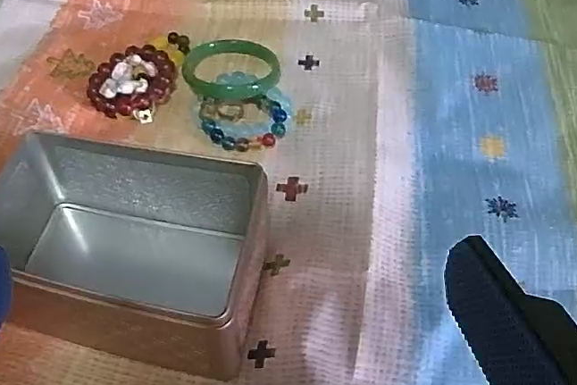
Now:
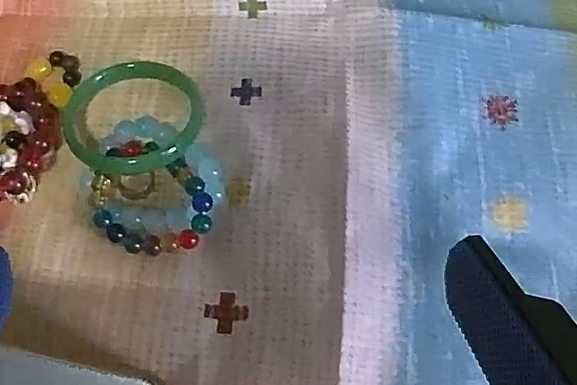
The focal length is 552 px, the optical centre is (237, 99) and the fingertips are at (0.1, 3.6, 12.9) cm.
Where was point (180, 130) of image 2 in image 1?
[262, 78]
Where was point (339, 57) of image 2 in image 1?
[374, 47]
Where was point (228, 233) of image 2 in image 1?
[295, 141]
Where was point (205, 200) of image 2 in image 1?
[280, 119]
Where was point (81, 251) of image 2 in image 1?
[189, 148]
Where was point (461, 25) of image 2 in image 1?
[458, 32]
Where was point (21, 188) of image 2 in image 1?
[147, 108]
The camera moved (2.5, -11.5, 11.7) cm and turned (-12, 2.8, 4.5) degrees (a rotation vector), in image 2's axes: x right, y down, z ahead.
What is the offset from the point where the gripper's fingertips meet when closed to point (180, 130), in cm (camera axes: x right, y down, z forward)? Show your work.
Match in image 1: (262, 78)
Lens distortion: small
With the camera's turn undone = (262, 78) rotated by (12, -2.8, -4.5) degrees = (229, -41)
Parallax in y = -41 − 130 = -171 px
Pixels from centre = -41 − 99 = -140 px
Depth = (focal length × move down − pixels from centre × move ahead) ÷ parallax = (552 × (-11.5) − (-140) × 11.7) ÷ (-171) = (-6348 − (-1638)) ÷ (-171) = -4710 ÷ (-171) = 27.5 cm
Right of the camera = (x − centre x) × depth ÷ focal length = (180 − 237) × 27.5 ÷ 552 = -2.8 cm
Down from the camera = (y − centre y) × depth ÷ focal length = (130 − 99) × 27.5 ÷ 552 = 1.5 cm
Offset = (right, down, depth) − fingertips = (-2.8, 1.5, 27.5) − (0.1, 3.6, 12.9) = (-2.9, -2.1, 14.6) cm
Between the fingers? no
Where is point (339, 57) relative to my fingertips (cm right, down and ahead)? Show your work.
Match in image 1: (374, 47)
Lens distortion: small
With the camera's turn undone = (374, 47) rotated by (12, -2.8, -4.5) degrees = (342, -83)
Parallax in y = -83 − 57 = -140 px
Pixels from centre = -83 − 99 = -182 px
Depth = (focal length × move down − pixels from centre × move ahead) ÷ parallax = (552 × (-11.5) − (-182) × 11.7) ÷ (-140) = (-6348 − (-2129.4)) ÷ (-140) = -4218.6 ÷ (-140) = 30.1 cm
Right of the camera = (x − centre x) × depth ÷ focal length = (339 − 237) × 30.1 ÷ 552 = 5.6 cm
Down from the camera = (y − centre y) × depth ÷ focal length = (57 − 99) × 30.1 ÷ 552 = -2.3 cm
Offset = (right, down, depth) − fingertips = (5.6, -2.3, 30.1) − (0.1, 3.6, 12.9) = (5.5, -5.9, 17.2) cm
Between the fingers? no
